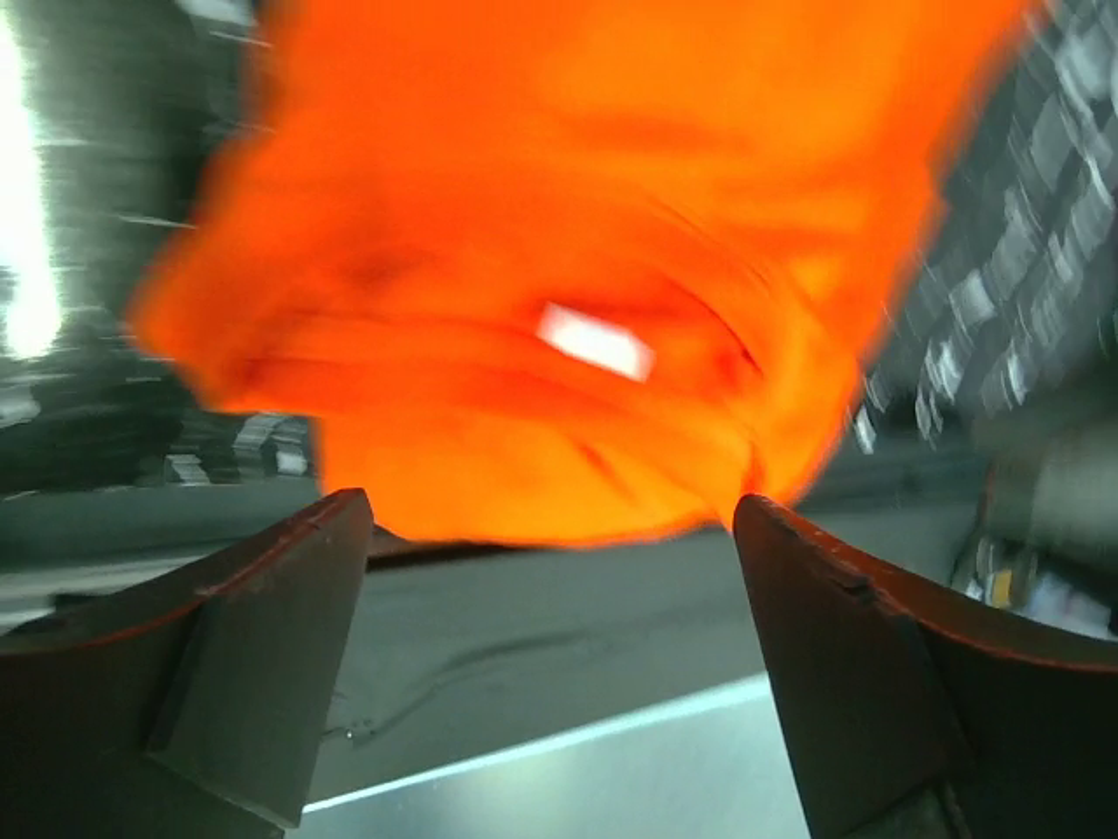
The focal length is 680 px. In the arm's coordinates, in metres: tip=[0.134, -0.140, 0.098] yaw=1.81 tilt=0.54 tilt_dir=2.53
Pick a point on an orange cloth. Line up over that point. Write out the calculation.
Orange cloth: pixel (701, 175)
Where the gripper would land: (472, 400)
Error right in the picture: about 0.071 m
Error up in the picture: about 0.057 m
Picture right, in the arm's axes = (cos(yaw), sin(yaw)) = (cos(1.81), sin(1.81)) = (-0.237, 0.972)
Picture up, in the arm's axes = (-sin(yaw), cos(yaw)) = (-0.972, -0.237)
Move = error right * picture right + error up * picture up = 0.071 * (-0.237, 0.972) + 0.057 * (-0.972, -0.237) = (-0.072, 0.056) m
Target = tip + move = (0.134, -0.140) + (-0.072, 0.056) = (0.062, -0.084) m
Distance to move = sqrt((-0.072)^2 + 0.056^2) = 0.091 m
Lined up before moving (within 0.02 m)? 0.091 >= 0.02, so no
